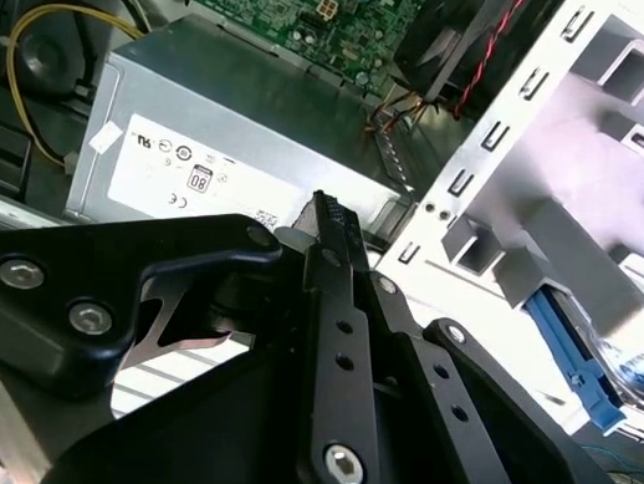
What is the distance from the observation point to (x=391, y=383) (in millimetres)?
98

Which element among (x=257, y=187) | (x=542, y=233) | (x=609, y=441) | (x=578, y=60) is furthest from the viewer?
(x=609, y=441)

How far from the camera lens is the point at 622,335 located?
0.276 m

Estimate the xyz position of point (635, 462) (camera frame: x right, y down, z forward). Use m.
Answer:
(1.123, 0.790, 1.793)

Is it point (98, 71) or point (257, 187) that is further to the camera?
point (98, 71)

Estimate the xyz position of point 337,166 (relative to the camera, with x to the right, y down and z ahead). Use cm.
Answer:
(0.6, -3.2, 21.2)

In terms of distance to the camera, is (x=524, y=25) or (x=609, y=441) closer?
(x=524, y=25)

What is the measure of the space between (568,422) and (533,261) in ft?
0.781

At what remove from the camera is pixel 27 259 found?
7.5cm

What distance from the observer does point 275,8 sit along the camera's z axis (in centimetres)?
30.8

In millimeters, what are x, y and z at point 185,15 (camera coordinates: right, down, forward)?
(-89, -148, 320)

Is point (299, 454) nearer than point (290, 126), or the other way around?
point (299, 454)

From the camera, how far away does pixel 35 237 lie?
8.0cm

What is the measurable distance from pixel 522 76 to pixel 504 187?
0.707 feet

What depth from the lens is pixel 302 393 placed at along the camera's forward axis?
0.072m

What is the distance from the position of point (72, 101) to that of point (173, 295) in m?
0.308

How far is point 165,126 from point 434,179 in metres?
0.113

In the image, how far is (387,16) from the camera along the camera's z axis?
0.311m

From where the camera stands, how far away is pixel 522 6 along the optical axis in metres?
0.180

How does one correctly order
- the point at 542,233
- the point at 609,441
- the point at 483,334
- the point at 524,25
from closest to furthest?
the point at 524,25 → the point at 542,233 → the point at 483,334 → the point at 609,441

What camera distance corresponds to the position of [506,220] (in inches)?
15.65

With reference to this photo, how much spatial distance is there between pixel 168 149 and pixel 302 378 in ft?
0.515

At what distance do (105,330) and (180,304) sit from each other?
0.034 m
